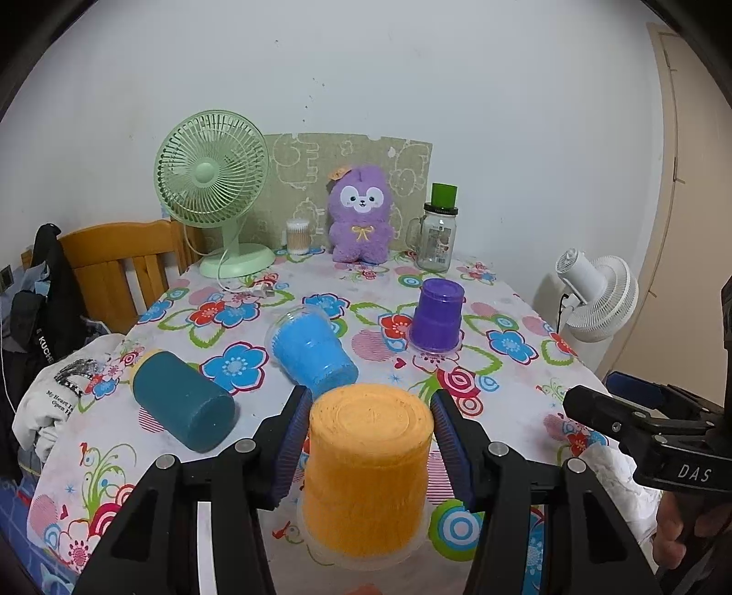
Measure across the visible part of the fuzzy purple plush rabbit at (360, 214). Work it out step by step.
Physical size ≈ 12.7 cm
Edges: (331, 215), (390, 214)
Size in pixels = √((390 - 331)² + (215 - 214)²) = 59 px
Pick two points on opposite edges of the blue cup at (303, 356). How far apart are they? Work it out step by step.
Physical size ≈ 6.2 cm
Edges: (283, 369), (337, 337)
Size in pixels = √((337 - 283)² + (369 - 337)²) = 63 px
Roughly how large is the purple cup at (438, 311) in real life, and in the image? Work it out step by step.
Physical size ≈ 9.2 cm
Edges: (431, 352), (445, 279)
Size in pixels = √((445 - 431)² + (352 - 279)²) = 74 px
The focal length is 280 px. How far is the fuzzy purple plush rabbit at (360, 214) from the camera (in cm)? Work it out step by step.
Distance = focal length × physical size / size in pixels = 280 × 12.7 / 59 = 60.3 cm
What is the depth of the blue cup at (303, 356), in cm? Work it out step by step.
Distance = focal length × physical size / size in pixels = 280 × 6.2 / 63 = 27.6 cm
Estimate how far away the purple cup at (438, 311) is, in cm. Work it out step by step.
Distance = focal length × physical size / size in pixels = 280 × 9.2 / 74 = 34.8 cm
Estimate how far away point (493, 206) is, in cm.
66.3
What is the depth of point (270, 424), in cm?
8.8
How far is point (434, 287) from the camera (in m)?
0.330
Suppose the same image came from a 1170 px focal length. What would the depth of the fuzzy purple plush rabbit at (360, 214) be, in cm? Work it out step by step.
Distance = focal length × physical size / size in pixels = 1170 × 12.7 / 59 = 251.8 cm
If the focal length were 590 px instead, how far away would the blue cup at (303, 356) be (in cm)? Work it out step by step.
Distance = focal length × physical size / size in pixels = 590 × 6.2 / 63 = 58.1 cm
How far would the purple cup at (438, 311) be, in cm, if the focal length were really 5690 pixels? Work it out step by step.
Distance = focal length × physical size / size in pixels = 5690 × 9.2 / 74 = 707.4 cm
